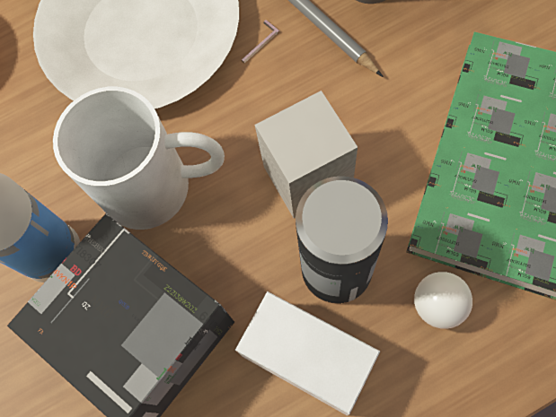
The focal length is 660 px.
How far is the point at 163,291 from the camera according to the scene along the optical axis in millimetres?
431

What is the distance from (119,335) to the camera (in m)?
0.423

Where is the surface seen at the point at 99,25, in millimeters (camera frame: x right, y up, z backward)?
(-160, 164, -585)

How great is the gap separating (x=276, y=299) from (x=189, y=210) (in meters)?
0.119

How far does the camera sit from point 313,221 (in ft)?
1.243

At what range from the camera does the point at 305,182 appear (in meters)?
0.461

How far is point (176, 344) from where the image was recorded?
1.376 ft

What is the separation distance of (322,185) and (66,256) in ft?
0.730

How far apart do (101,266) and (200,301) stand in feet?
0.237

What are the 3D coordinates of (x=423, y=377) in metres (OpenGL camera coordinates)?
(0.104, -0.121, -0.477)

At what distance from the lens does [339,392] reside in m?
0.432

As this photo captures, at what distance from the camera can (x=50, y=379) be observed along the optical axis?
1.617ft

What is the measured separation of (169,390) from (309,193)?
6.90 inches

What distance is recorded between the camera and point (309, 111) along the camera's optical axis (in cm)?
46.1

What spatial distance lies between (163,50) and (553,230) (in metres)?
0.348

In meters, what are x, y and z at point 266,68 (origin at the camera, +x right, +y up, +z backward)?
(-0.010, 0.120, -0.565)

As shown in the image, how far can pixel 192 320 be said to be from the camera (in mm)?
424
